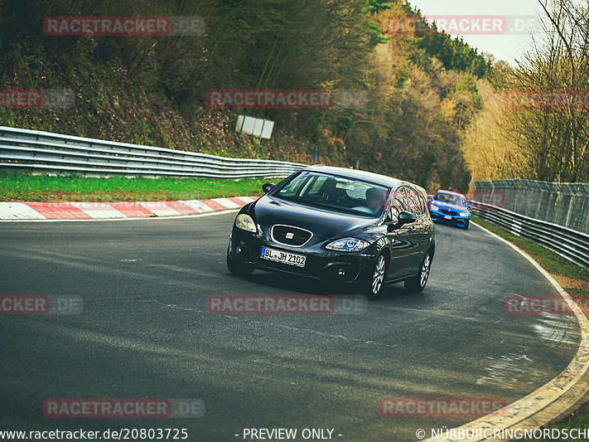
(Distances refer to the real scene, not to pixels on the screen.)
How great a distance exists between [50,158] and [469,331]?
1318 centimetres

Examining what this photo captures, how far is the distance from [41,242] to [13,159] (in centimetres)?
772

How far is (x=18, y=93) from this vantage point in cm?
2355

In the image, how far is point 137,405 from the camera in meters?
4.51

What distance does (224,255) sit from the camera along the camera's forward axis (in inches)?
478

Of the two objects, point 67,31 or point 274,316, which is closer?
point 274,316

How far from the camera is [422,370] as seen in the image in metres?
6.49

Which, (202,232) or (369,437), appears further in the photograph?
(202,232)

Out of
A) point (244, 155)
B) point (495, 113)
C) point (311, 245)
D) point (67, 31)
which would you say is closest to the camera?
point (311, 245)

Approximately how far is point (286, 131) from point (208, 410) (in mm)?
56825

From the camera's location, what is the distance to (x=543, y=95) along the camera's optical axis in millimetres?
35569

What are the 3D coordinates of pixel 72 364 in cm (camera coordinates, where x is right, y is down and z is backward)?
(-153, 99, -512)

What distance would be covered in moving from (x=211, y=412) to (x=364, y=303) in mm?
5254

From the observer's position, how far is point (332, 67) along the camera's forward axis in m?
57.0

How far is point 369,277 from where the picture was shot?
9.57 meters

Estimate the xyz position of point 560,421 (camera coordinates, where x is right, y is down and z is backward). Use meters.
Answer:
(1.98, 1.50, -5.56)

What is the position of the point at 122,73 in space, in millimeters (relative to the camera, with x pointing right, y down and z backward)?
(-7511, -6427, -32313)

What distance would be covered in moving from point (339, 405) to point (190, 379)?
105cm

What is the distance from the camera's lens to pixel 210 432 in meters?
4.26

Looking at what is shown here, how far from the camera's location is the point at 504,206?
1812 inches

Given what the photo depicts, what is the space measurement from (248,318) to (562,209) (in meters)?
22.6

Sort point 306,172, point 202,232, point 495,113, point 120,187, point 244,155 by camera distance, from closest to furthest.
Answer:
point 306,172, point 202,232, point 120,187, point 244,155, point 495,113
